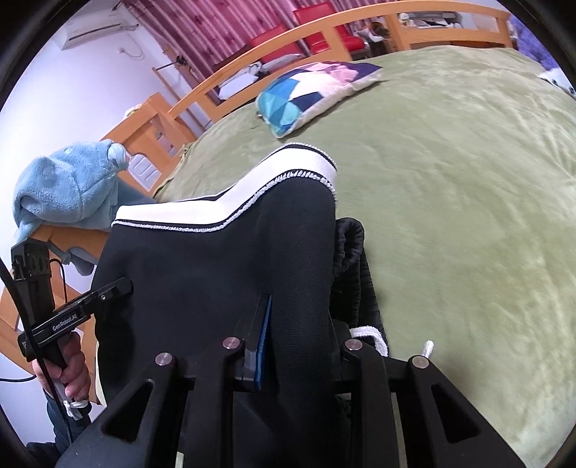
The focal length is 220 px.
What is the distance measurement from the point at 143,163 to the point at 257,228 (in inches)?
51.27

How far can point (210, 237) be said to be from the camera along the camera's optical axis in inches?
6.80

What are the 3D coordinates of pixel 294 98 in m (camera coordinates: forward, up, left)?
(0.445, 0.349, -0.005)

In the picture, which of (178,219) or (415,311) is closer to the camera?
(415,311)

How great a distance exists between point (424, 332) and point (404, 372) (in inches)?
4.55

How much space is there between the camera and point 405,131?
307 mm

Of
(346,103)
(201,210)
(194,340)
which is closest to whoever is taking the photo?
(194,340)

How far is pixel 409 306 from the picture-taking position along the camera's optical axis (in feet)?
0.57

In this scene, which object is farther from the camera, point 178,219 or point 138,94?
point 138,94

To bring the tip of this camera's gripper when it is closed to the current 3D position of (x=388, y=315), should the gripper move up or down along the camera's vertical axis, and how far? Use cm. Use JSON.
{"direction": "down", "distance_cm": 2.7}

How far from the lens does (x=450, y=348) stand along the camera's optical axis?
0.13 meters

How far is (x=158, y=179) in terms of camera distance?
84.0 cm

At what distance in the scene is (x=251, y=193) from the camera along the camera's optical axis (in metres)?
0.16

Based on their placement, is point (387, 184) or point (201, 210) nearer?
point (201, 210)

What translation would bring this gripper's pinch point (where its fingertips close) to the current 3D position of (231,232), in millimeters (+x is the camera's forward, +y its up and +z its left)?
(33, 46, 47)

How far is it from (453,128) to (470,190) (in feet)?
0.50

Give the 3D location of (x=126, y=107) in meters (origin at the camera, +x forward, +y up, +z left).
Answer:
(1.094, 1.064, 1.280)

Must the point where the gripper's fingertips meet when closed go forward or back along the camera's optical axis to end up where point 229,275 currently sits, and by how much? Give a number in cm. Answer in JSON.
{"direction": "forward", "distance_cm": 2.1}

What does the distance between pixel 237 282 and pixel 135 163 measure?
136.9 cm

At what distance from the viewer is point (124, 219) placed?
0.23 m

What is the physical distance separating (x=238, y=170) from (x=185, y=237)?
37.1 centimetres

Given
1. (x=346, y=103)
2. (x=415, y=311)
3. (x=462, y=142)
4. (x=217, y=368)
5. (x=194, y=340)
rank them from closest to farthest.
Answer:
(x=217, y=368)
(x=194, y=340)
(x=415, y=311)
(x=462, y=142)
(x=346, y=103)

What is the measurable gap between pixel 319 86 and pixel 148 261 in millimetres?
514

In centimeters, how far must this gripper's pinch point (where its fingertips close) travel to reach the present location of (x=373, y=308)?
7.7

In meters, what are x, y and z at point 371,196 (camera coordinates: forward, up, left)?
(0.268, 0.063, -0.101)

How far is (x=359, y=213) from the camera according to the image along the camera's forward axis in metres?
0.26

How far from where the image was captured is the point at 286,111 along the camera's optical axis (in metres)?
0.45
